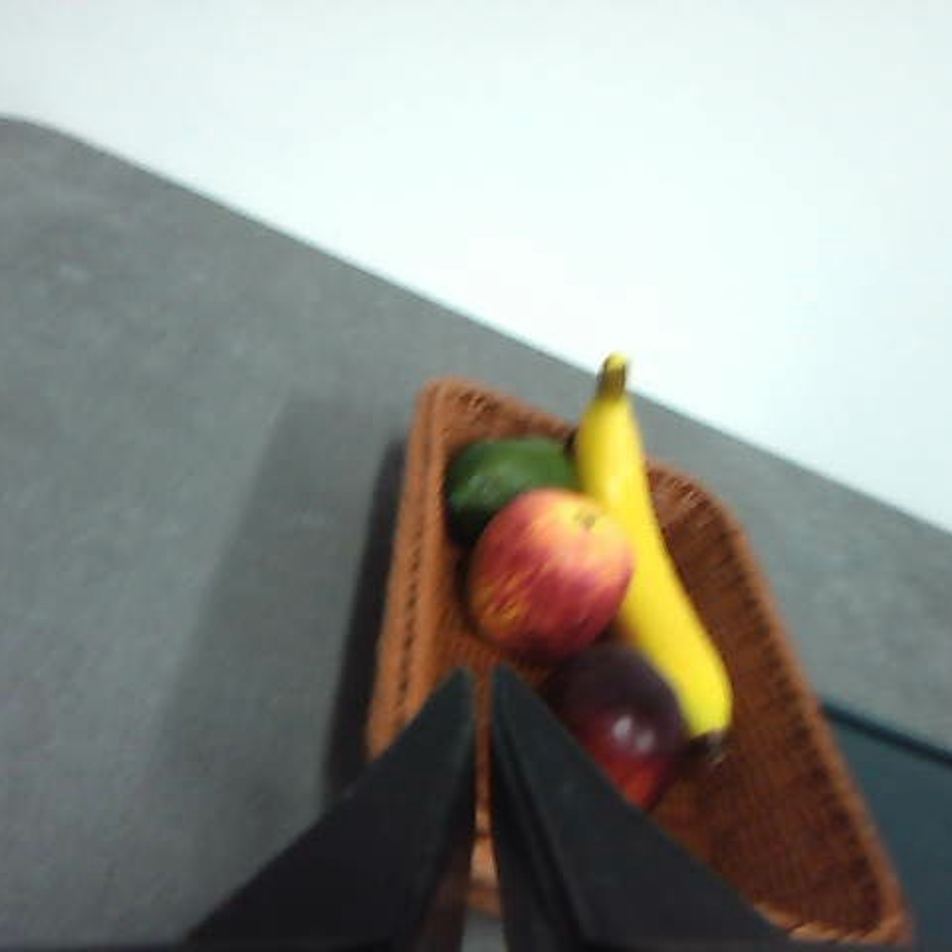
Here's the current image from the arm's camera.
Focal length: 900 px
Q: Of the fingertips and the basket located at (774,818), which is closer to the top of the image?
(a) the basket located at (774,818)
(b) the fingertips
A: b
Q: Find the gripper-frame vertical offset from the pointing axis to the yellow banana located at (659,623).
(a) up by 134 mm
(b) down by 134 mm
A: b
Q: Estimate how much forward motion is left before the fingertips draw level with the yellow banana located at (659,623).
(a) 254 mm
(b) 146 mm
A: a
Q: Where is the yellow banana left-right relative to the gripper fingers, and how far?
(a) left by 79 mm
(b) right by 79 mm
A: b
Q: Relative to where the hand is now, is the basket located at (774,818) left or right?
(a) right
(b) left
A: a
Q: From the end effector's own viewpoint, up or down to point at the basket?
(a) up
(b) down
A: b
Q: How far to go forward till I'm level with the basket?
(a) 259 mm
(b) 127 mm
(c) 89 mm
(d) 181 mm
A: d
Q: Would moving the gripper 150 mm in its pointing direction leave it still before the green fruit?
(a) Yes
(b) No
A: a
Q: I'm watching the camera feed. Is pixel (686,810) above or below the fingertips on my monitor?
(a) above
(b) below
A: b
